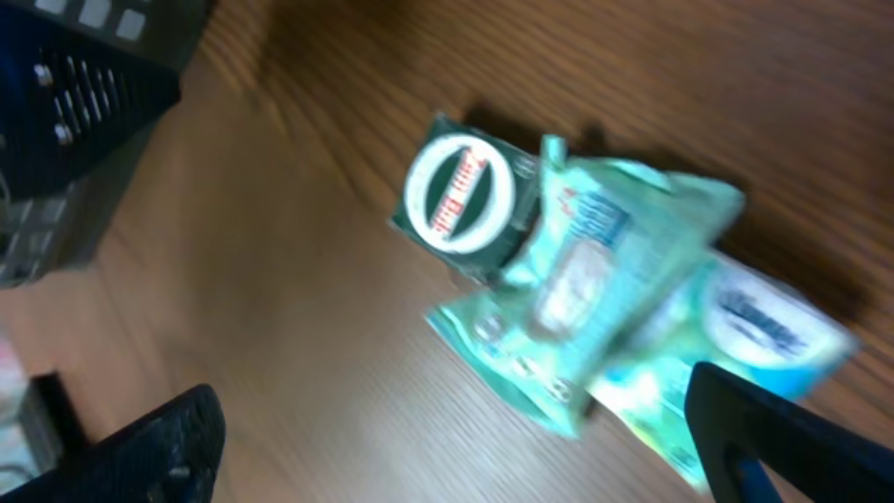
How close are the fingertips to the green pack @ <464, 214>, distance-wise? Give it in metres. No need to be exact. 0.13 metres
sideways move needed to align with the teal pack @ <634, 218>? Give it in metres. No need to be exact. 0.07 metres to the right
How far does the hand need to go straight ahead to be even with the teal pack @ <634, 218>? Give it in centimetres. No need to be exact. 9 centimetres
